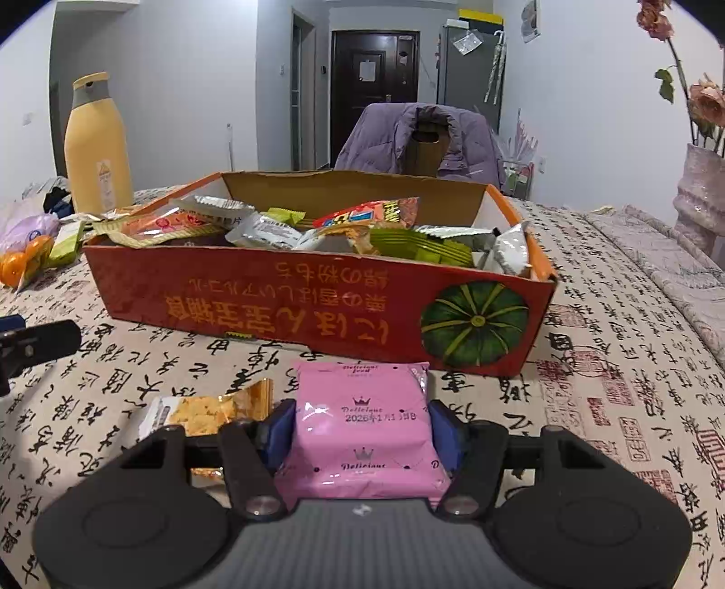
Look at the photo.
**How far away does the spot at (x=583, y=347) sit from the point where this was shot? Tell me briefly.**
Around 21.7cm.

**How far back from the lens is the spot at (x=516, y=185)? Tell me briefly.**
Depth: 167.7cm.

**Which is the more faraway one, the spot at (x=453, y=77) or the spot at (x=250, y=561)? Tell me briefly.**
My answer is the spot at (x=453, y=77).

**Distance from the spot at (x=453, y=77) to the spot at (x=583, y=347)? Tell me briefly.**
It comes to 296.4cm.

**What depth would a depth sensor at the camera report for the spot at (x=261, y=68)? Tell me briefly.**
The camera is 204.7cm from the spot at (x=261, y=68).

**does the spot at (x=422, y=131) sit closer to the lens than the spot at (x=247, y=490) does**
No

